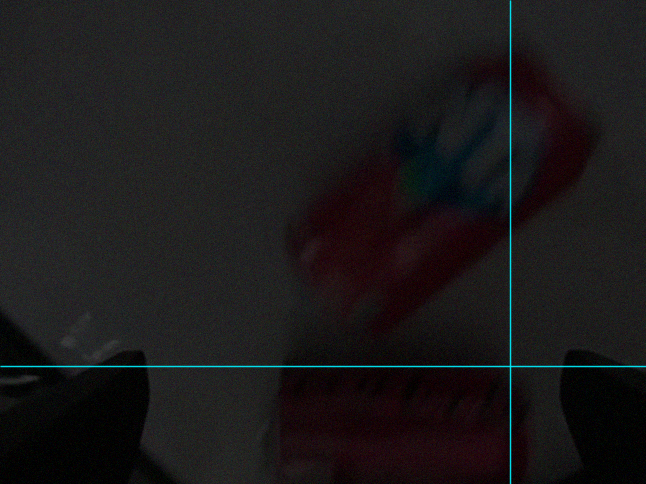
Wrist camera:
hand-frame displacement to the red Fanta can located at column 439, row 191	right 38 millimetres, up 14 millimetres and forward 111 millimetres
